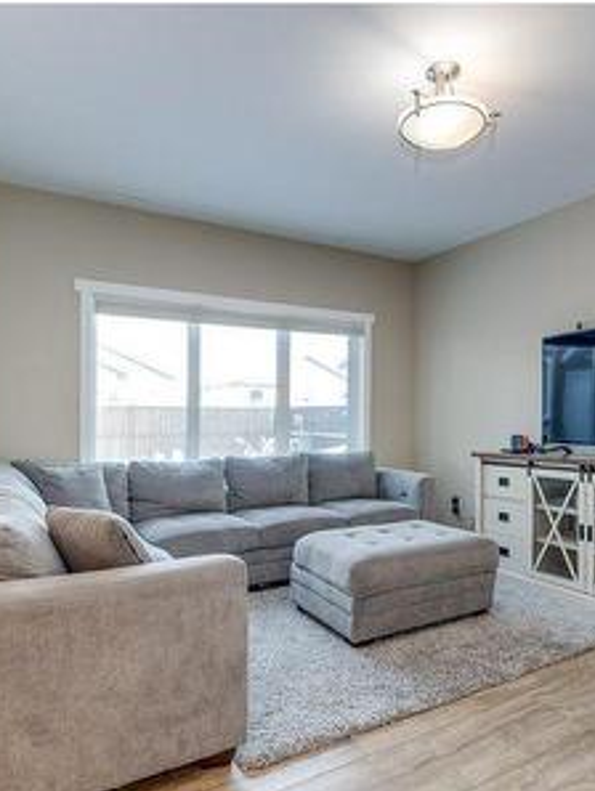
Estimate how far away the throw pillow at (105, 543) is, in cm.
165.9
